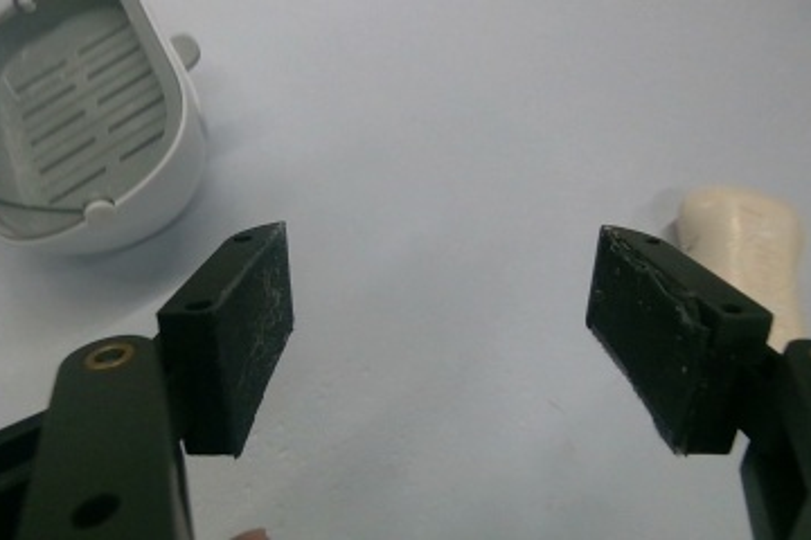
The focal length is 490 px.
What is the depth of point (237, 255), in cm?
9.2
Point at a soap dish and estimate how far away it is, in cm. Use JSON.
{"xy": [79, 124], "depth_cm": 19.6}
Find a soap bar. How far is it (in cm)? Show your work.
Pixel: (751, 241)
Opposite edges: (700, 189), (798, 297)
Size in pixels = √((798 − 700)² + (297 − 189)²) = 146 px
Physical size ≈ 5.7 cm
Depth = focal length × physical size / size in pixels = 490 × 5.7 / 146 = 19.1 cm
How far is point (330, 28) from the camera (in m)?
0.277
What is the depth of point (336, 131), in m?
0.243
